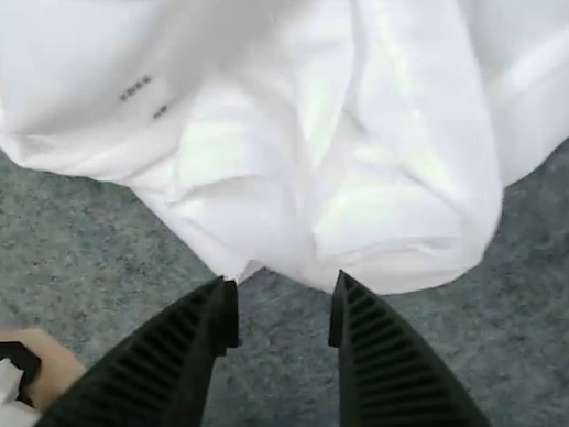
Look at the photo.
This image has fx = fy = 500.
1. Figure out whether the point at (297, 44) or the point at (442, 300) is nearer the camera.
The point at (297, 44) is the nearer one.
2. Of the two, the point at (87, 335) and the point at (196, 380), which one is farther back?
The point at (87, 335), by depth.
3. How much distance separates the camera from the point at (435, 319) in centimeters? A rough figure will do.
It's about 19 cm away.
